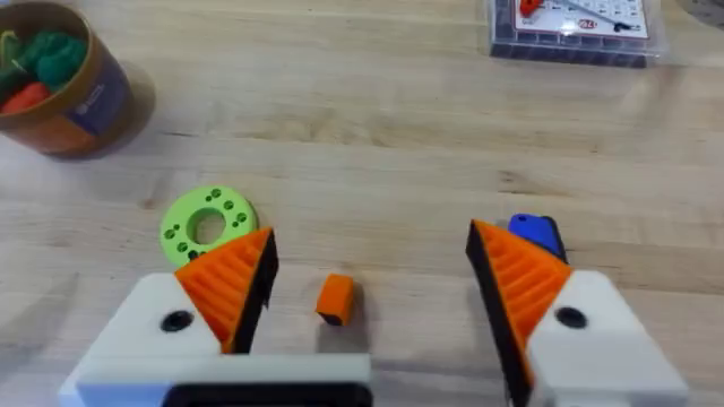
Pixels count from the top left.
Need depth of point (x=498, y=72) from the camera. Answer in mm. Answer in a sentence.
From the viewpoint of this photo, point (x=498, y=72) is 488 mm away.
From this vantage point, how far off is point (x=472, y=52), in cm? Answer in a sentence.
Point (x=472, y=52) appears at a camera distance of 49.9 cm.
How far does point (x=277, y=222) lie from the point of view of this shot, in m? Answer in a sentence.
Relative to the camera, point (x=277, y=222) sits at a depth of 0.421 m.
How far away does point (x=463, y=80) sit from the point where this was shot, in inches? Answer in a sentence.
Point (x=463, y=80) appears at a camera distance of 19.1 in.
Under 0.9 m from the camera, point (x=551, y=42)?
Yes
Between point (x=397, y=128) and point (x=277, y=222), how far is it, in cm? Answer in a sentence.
Measured point to point, point (x=277, y=222) and point (x=397, y=128) are 16.7 cm apart.
